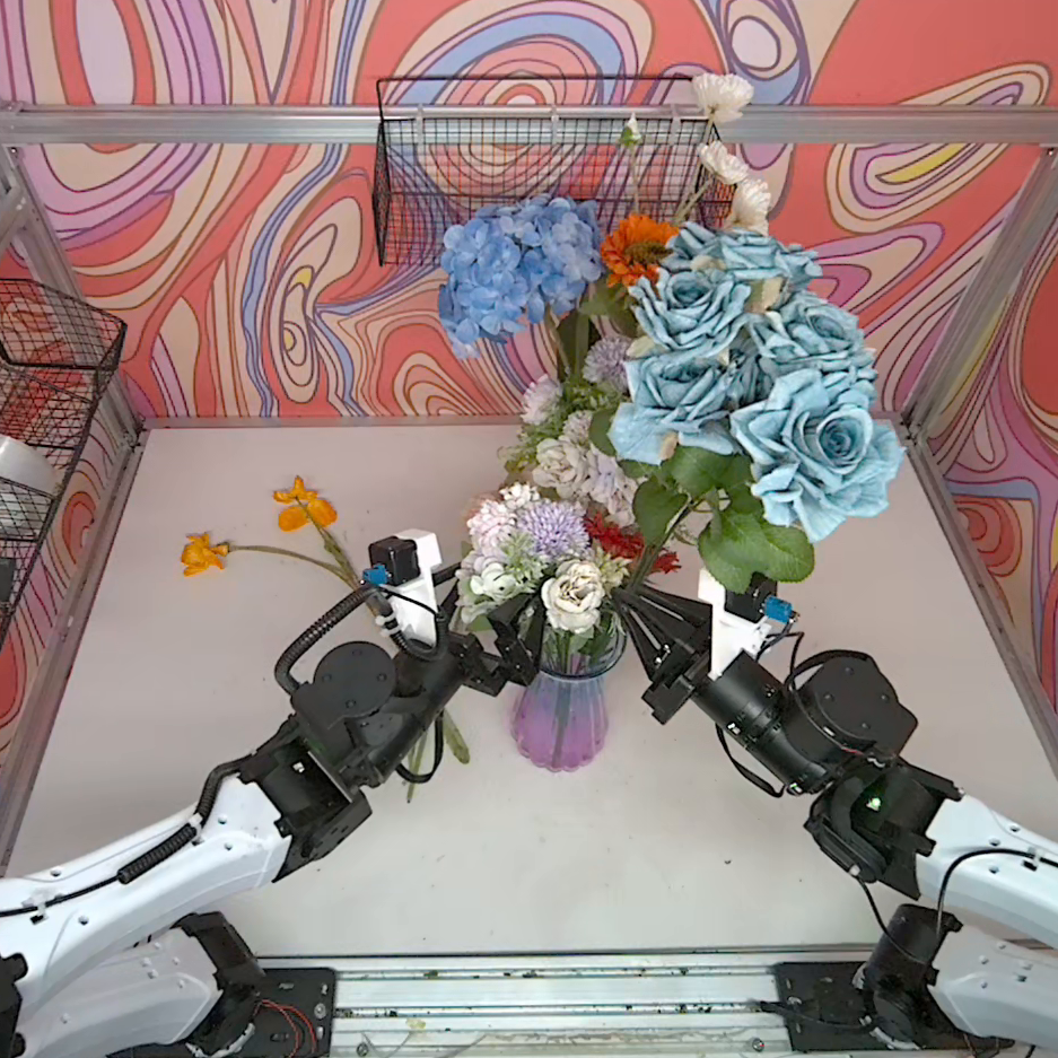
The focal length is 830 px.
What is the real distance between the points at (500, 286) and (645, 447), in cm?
27.4
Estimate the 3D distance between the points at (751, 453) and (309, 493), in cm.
76.7
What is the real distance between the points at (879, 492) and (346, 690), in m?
0.353
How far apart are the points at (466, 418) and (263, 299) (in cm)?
34.6
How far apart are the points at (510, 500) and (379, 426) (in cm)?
59.2
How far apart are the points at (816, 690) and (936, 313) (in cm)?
83.4
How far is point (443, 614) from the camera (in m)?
0.677
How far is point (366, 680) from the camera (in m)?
0.564
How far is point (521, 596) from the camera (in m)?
0.663
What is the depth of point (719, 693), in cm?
62.6
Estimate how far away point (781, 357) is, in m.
0.485
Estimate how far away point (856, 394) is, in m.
0.451
